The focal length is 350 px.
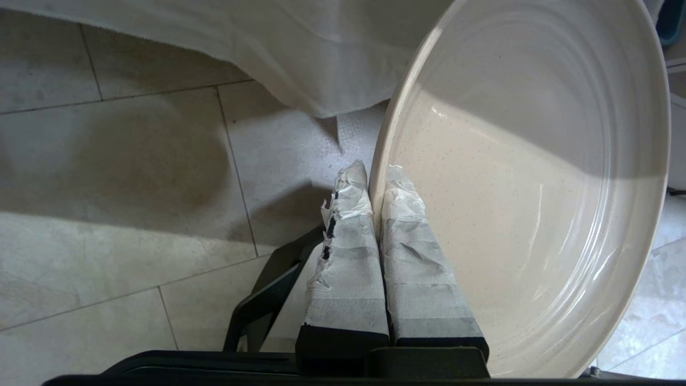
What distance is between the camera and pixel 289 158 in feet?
2.21

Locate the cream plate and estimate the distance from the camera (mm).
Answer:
[536,176], 187 mm

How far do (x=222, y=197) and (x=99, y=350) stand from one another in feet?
1.11

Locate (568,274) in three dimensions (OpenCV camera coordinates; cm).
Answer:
(12.6, 4.3, 19.4)

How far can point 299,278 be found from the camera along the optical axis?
47.2 centimetres

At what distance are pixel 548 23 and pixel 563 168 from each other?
76mm

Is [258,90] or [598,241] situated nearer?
[598,241]

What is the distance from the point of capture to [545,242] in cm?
19.4

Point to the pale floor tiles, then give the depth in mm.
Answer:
(107, 176), 571 mm

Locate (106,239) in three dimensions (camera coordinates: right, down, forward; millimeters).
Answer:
(-401, 70, 582)

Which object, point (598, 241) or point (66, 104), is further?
point (66, 104)

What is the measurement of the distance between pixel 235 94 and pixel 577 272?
0.59 m

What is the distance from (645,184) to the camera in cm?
18.7

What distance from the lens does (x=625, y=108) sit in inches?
7.18

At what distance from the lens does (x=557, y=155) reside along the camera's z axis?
18.8 centimetres

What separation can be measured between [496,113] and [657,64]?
78mm

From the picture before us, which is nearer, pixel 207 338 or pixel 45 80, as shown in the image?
pixel 45 80

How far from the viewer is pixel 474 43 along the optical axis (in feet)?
0.51

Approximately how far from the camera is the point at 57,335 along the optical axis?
575 mm
